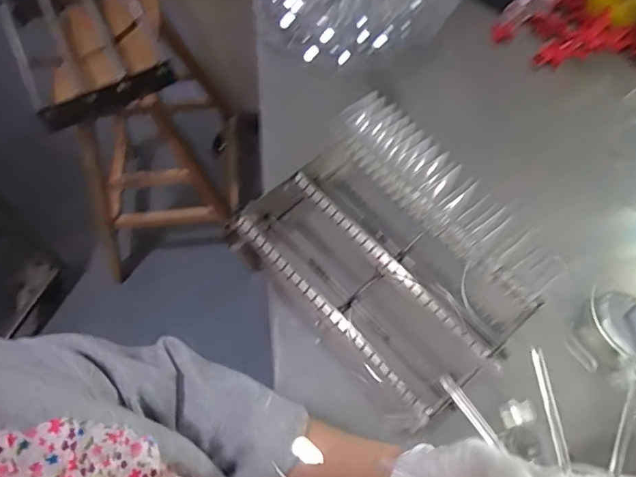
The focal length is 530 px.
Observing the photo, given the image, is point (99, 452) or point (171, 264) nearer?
point (99, 452)

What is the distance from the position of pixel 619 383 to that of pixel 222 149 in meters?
1.306

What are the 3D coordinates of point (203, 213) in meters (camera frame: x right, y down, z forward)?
(-0.293, -0.063, 1.364)

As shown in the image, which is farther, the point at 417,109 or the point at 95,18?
the point at 95,18

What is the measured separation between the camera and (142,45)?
1.049m

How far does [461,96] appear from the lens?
0.848m

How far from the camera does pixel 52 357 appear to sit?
298mm

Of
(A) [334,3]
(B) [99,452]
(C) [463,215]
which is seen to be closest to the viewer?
(B) [99,452]

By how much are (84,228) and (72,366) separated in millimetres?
1180

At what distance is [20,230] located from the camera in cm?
131.4

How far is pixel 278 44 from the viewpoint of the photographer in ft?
2.763

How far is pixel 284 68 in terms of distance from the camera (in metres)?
0.888

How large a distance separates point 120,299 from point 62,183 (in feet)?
1.361

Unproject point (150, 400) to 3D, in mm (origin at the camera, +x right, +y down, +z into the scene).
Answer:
(-102, 99, 322)

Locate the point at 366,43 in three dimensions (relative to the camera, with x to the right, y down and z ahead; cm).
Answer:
(8.0, -31.9, 87.7)

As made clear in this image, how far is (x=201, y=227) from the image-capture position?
1.495 metres

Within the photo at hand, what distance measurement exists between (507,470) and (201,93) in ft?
4.422

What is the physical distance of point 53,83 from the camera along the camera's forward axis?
1034 millimetres

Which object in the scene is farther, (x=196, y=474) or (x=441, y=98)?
(x=441, y=98)

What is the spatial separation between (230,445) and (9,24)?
3.391 ft

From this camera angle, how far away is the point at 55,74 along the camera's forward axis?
1.056 m

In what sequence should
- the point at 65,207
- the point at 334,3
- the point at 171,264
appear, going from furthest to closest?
the point at 171,264, the point at 65,207, the point at 334,3

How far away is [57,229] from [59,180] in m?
0.166
